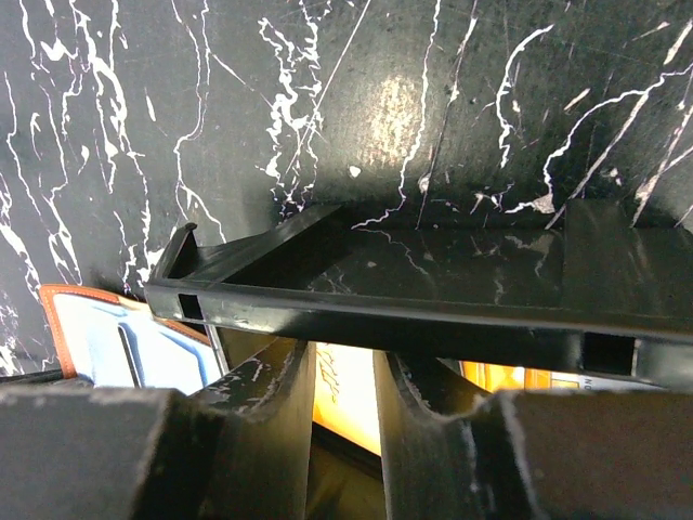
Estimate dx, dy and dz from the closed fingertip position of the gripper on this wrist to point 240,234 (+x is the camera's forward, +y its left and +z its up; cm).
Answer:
(4.6, 4.9, 3.3)

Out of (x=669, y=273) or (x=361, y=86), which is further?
(x=361, y=86)

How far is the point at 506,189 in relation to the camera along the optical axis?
138 millimetres

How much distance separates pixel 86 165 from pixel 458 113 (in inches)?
7.75

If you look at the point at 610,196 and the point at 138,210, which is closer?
the point at 610,196

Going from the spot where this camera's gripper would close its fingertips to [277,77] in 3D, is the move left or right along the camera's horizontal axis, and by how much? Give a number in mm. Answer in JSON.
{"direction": "left", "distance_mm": 25}

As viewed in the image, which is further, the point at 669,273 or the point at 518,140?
the point at 518,140

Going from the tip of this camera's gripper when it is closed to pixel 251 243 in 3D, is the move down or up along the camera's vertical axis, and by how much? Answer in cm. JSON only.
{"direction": "up", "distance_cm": 2.6}

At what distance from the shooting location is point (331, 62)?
0.146 m

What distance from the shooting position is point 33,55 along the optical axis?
0.684 ft

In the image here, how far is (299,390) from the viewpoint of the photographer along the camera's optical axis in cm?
9.6

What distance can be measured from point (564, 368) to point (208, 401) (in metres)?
0.062

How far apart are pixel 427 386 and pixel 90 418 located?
60 mm

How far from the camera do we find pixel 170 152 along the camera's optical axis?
194mm

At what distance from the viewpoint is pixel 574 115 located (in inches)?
4.78

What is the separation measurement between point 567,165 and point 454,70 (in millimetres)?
45

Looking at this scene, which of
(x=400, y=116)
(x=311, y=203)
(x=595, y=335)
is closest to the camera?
(x=595, y=335)

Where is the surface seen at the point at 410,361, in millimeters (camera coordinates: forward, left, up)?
(95, -13, -22)

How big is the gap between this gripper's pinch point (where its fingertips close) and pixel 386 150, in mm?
61

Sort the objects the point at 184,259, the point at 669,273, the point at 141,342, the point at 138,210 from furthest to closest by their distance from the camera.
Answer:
the point at 141,342 → the point at 138,210 → the point at 184,259 → the point at 669,273

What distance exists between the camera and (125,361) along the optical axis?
10.10 inches

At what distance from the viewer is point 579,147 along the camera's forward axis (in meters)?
0.124

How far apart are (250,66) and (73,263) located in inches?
7.51

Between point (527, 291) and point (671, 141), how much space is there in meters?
0.063

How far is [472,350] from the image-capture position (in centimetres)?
8.0

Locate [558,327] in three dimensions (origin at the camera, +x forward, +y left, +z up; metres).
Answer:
(0.072, -0.035, -0.011)

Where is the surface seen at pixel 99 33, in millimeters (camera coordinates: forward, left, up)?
(185, 111, 102)
